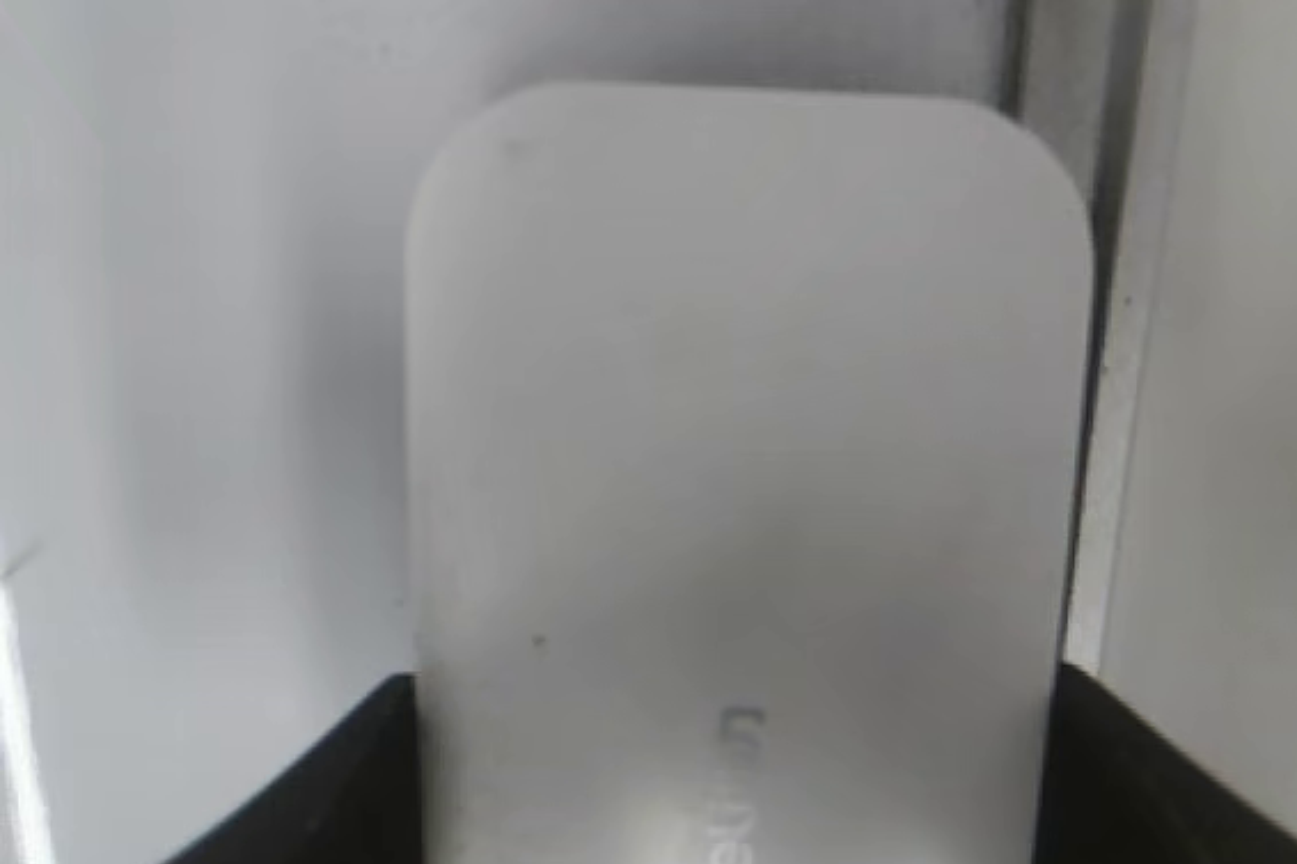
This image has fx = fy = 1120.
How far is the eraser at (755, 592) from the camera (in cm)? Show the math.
Actual size ~ 5.9 cm
Opposite edges: (415, 592), (1062, 592)
Size in the image = 1062 - 415 = 647 px
Distance from the camera = focal length * actual size / size in the image = 1120 * 5.9 / 647 = 10.2 cm
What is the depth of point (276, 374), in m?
0.127
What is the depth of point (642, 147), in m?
0.096
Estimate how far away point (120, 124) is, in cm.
11.9
